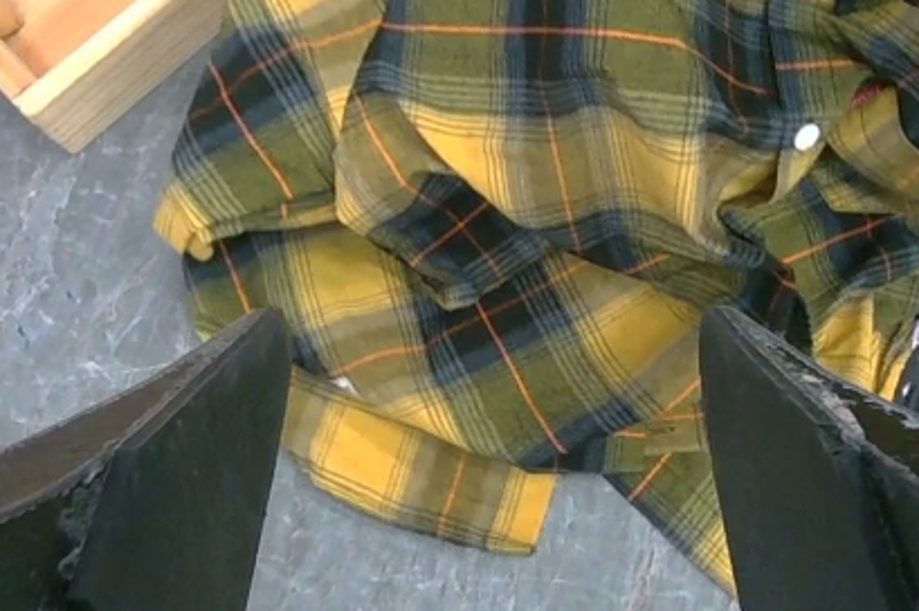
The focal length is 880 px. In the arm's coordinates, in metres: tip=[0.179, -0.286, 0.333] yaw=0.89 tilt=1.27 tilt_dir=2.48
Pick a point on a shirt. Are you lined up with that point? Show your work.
Shirt: at (583, 66)
Where the gripper would land if lowered straight down: (536, 486)
Error right in the picture ≈ 0.025 m
Error up in the picture ≈ 0.157 m
Picture right, in the arm's axes = (cos(yaw), sin(yaw)) = (cos(0.89), sin(0.89)) = (0.629, 0.777)
Picture up, in the arm's axes = (-sin(yaw), cos(yaw)) = (-0.777, 0.629)
Move = error right * picture right + error up * picture up = 0.025 * (0.629, 0.777) + 0.157 * (-0.777, 0.629) = (-0.106, 0.118) m
Target = tip + move = (0.179, -0.286) + (-0.106, 0.118) = (0.073, -0.168) m
Distance to move = sqrt((-0.106)^2 + 0.118^2) = 0.159 m
Lined up (within 0.02 m)? 0.159 >= 0.02, so no
